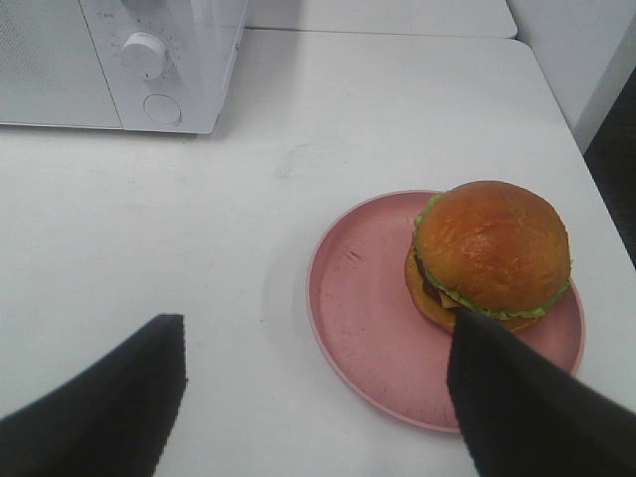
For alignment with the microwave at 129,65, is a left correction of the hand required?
yes
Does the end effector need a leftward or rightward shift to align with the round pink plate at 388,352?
right
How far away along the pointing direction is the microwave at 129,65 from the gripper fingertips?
approx. 362 mm
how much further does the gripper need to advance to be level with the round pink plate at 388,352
approx. 212 mm
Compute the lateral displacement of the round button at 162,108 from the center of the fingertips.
147 mm to the left
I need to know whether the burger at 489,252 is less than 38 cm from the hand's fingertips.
yes
